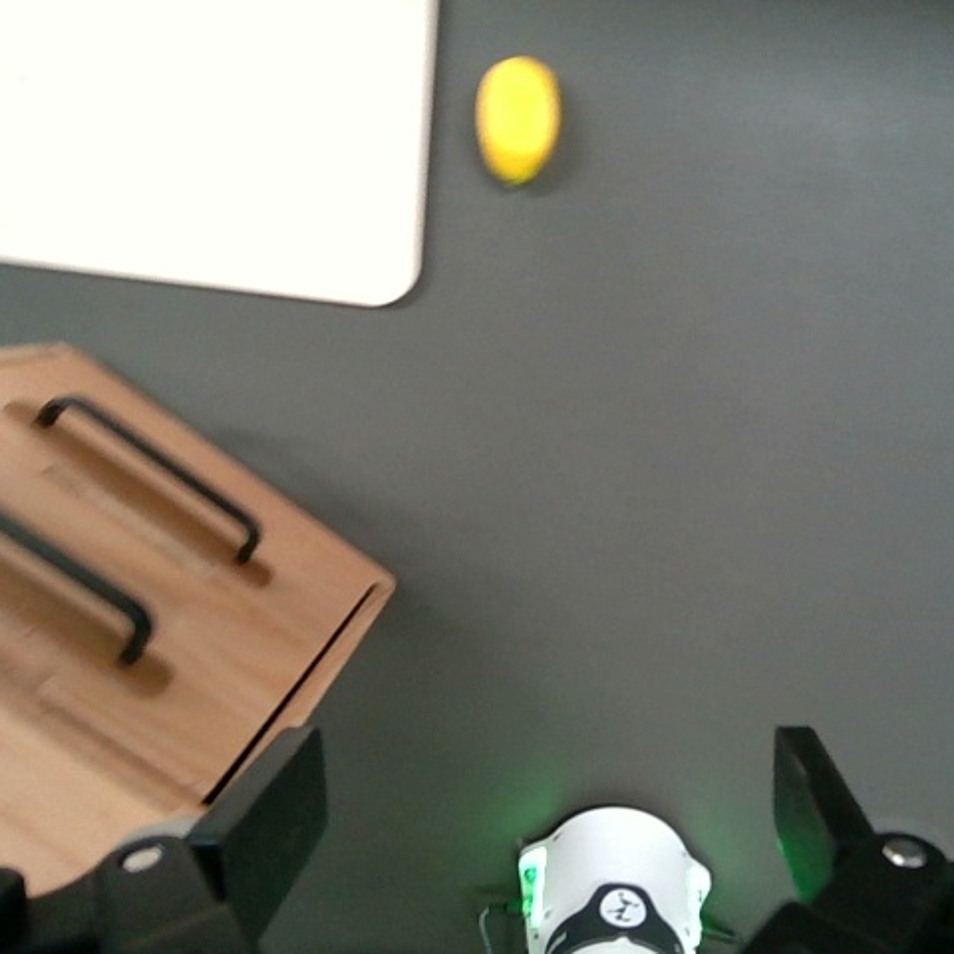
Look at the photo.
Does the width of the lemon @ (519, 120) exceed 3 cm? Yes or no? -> yes
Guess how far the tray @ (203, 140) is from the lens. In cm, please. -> 59.0 cm
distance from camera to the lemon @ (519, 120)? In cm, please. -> 54.7 cm
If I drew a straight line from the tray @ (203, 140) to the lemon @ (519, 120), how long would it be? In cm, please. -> 25.3 cm
